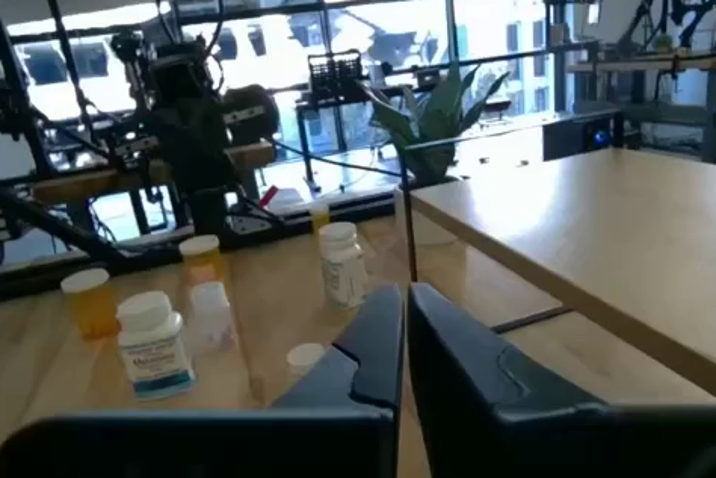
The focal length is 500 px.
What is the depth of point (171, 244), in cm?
73.2
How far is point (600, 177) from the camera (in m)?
0.344
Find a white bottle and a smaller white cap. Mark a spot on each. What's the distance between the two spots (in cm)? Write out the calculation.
White bottle: at (154, 357), depth ≈ 40.2 cm
Smaller white cap: at (145, 310), depth ≈ 39.8 cm
Offset in the image plane ≈ 3.9 cm
Depth offset = 40.2 − 39.8 = 0.4 cm
Distance = √(offset in the image plane² + depth offset²) = √(3.9² + 0.4²) = 3.9 cm
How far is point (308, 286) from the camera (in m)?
0.582
